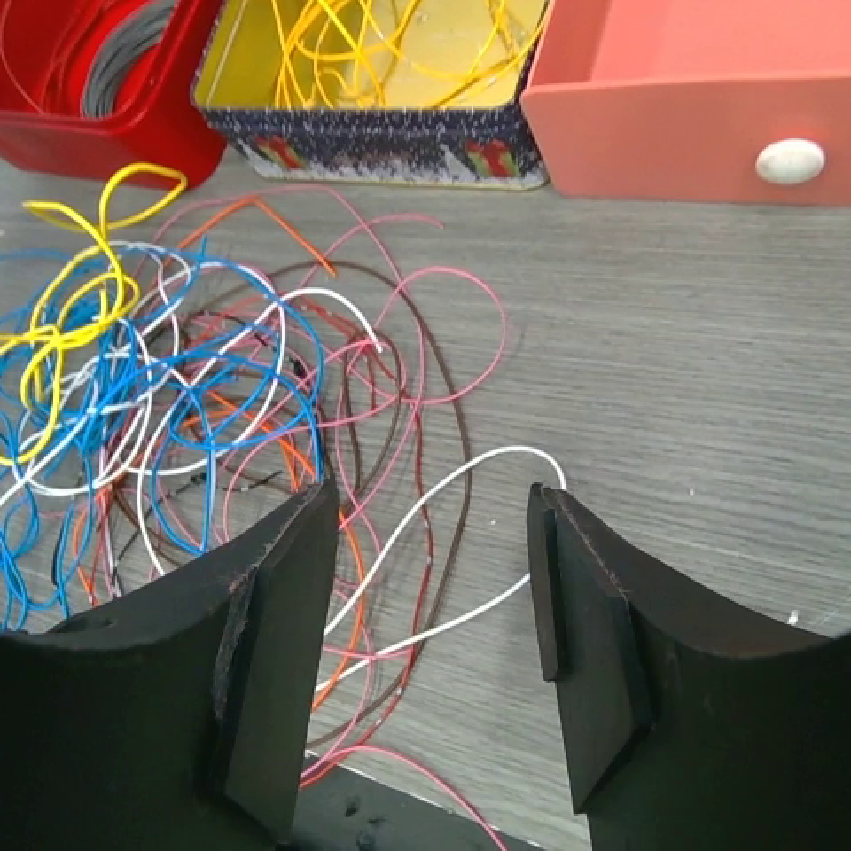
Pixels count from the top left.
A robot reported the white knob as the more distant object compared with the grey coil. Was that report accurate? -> no
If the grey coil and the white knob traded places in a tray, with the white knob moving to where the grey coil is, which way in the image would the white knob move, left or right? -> left
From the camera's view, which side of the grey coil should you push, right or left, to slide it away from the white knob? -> right
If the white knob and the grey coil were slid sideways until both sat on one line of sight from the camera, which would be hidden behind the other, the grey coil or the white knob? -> the grey coil
